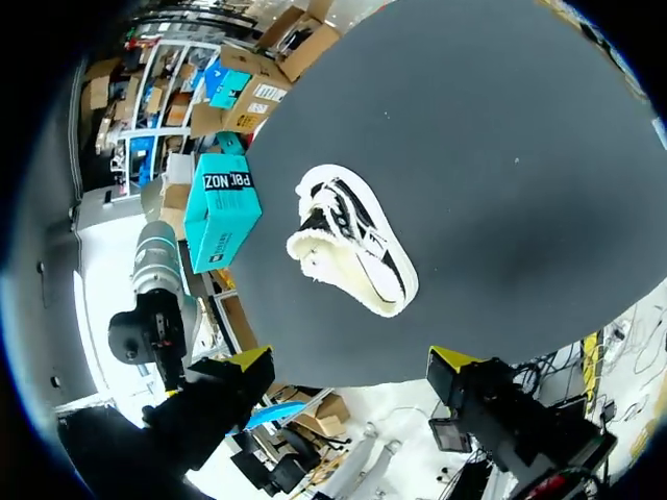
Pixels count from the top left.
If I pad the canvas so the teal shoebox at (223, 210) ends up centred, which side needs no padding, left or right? Right.
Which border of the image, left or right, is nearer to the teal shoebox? Left.
